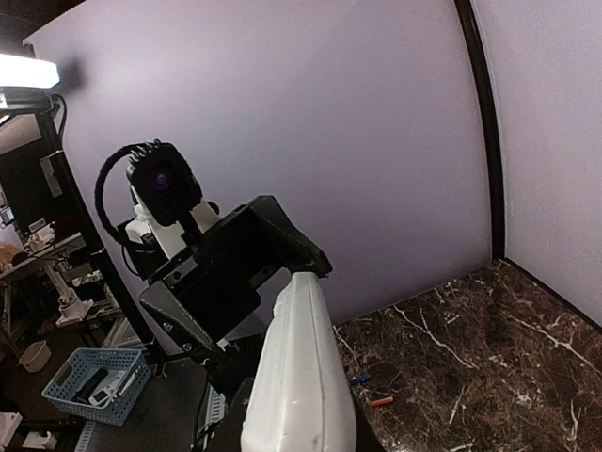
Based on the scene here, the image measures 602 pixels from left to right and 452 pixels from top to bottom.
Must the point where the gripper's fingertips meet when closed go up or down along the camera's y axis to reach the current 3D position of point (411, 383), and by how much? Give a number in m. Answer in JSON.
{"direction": "down", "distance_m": 0.247}

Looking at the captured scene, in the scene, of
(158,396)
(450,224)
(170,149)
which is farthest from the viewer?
(450,224)

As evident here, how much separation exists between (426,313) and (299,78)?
60.0 centimetres

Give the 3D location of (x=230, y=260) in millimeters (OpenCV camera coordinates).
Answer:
(-46, 25, 238)

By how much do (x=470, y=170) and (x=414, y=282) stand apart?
335 mm

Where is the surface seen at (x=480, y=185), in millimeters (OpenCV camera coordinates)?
(504, -112, 759)

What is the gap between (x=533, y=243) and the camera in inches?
25.90

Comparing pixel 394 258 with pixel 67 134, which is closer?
pixel 67 134

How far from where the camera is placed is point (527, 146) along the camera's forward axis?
59.4 cm

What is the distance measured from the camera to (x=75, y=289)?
1.101 m

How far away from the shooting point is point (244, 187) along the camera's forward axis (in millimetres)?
683

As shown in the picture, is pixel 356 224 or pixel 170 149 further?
pixel 356 224

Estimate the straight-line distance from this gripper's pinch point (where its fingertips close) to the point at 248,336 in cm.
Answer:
76.4

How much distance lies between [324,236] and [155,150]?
0.584 m

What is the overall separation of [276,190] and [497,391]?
60.1 centimetres

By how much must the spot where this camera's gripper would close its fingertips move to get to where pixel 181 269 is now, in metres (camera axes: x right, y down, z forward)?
(-0.082, -0.021, 0.132)

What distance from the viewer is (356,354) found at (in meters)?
0.659

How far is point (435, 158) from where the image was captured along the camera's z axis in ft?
2.355

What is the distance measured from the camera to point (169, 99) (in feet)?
1.962

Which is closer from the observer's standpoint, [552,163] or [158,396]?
[552,163]

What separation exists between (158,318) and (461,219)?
80.5 centimetres

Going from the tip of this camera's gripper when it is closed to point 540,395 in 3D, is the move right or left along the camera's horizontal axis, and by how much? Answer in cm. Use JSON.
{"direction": "right", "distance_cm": 43.2}

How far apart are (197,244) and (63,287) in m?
1.236

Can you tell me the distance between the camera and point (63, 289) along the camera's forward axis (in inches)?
42.37

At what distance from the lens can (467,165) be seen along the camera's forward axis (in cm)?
73.6

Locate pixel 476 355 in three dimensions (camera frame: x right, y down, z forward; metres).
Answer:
(0.367, 0.255, 0.535)

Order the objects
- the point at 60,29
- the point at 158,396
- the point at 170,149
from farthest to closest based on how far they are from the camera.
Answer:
the point at 158,396 > the point at 60,29 > the point at 170,149
